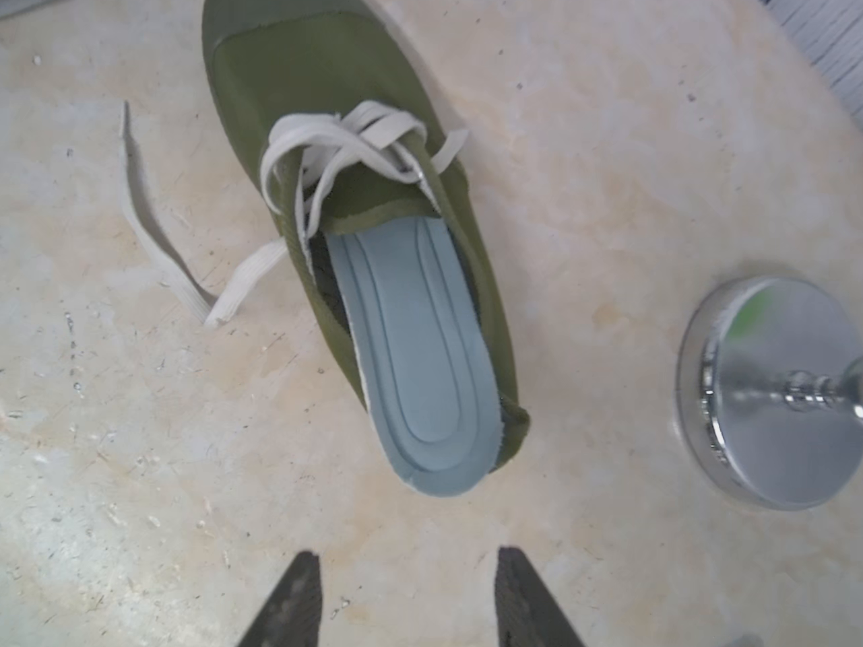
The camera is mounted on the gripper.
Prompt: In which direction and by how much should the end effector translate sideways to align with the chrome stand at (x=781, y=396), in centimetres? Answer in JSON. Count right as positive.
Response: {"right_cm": 23.5}

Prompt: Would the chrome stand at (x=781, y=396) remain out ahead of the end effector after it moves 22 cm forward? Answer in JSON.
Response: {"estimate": false}

